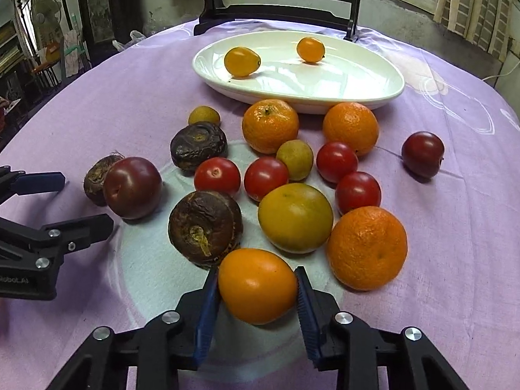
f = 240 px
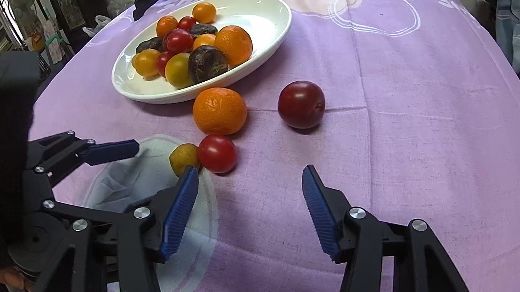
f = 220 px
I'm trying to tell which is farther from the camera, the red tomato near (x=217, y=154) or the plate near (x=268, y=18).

The plate

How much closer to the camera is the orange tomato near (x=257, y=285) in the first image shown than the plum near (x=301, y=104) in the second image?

7.1 cm

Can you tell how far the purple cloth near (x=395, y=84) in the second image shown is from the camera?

Approx. 18.9 cm

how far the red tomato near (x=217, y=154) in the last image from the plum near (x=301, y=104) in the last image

Approx. 7.3 cm

